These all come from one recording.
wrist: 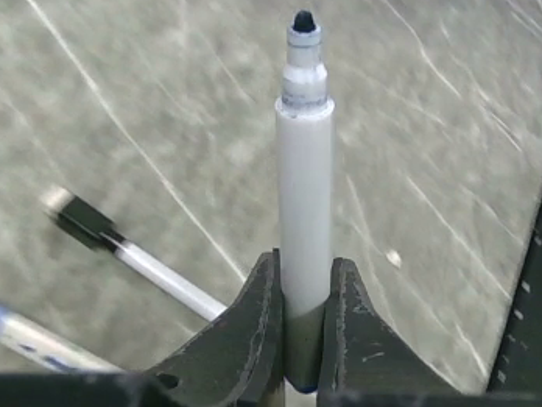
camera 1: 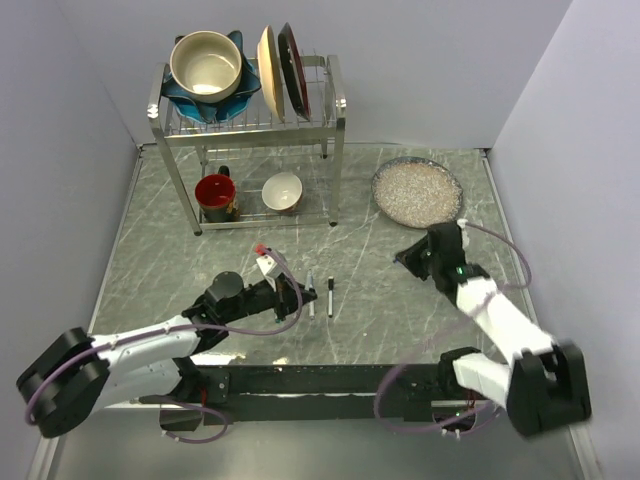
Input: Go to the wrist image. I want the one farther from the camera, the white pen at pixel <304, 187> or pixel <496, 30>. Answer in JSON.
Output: {"result": "pixel <496, 30>"}
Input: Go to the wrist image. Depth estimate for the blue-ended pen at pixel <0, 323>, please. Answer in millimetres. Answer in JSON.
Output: {"result_mm": 249}
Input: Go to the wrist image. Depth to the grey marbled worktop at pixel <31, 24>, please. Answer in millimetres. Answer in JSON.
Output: {"result_mm": 339}
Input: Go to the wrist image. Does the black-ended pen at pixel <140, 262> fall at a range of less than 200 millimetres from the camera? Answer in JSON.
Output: {"result": false}
